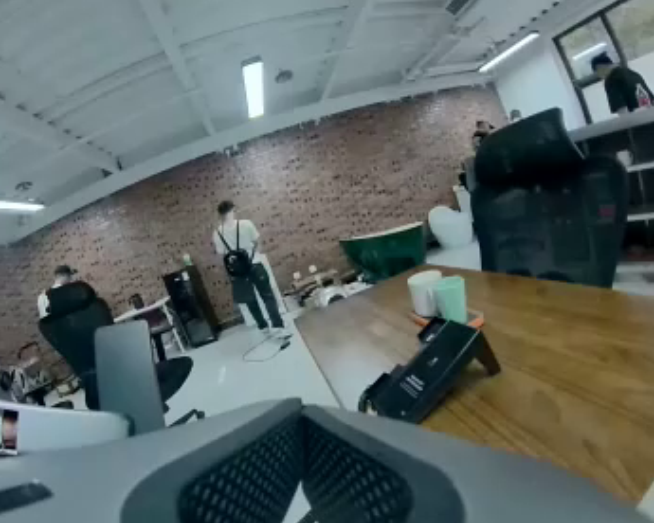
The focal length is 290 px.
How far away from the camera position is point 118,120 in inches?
94.27

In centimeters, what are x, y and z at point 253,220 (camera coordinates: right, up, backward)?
(-96.7, 54.0, -365.4)

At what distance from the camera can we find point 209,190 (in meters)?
3.518

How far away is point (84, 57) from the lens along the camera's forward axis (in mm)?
1424

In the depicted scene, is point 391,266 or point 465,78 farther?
point 465,78

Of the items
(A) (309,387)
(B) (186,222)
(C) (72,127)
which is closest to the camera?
(A) (309,387)

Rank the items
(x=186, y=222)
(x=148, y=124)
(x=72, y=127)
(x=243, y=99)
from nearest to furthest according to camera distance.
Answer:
(x=72, y=127), (x=148, y=124), (x=243, y=99), (x=186, y=222)

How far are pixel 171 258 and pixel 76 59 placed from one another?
2.563 metres

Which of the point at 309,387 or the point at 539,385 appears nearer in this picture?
the point at 539,385

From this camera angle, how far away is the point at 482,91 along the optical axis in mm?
4142

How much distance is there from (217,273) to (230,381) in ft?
5.933

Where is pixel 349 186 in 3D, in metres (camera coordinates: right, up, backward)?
(0.320, 1.027, -3.869)

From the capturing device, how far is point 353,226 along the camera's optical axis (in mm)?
3920

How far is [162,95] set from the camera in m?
2.391

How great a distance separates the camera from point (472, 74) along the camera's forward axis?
3990mm

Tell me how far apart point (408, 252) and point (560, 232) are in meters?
2.876

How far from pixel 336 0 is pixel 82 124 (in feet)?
8.896

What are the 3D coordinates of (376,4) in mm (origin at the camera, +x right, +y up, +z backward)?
(522, 2445, -2197)

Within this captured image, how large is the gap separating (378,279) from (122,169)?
12.484ft

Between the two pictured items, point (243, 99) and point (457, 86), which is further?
point (457, 86)

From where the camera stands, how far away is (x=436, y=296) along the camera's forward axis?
1.902 feet

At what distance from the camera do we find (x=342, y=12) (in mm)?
2179

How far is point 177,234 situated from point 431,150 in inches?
150.22
